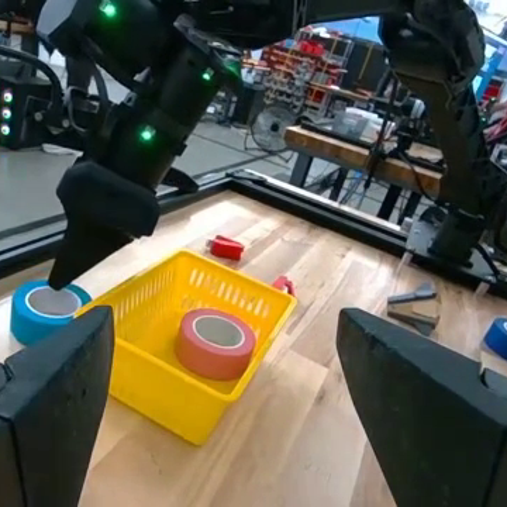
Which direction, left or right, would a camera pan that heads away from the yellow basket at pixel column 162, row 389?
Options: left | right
right
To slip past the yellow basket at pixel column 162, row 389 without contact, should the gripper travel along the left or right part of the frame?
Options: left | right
right
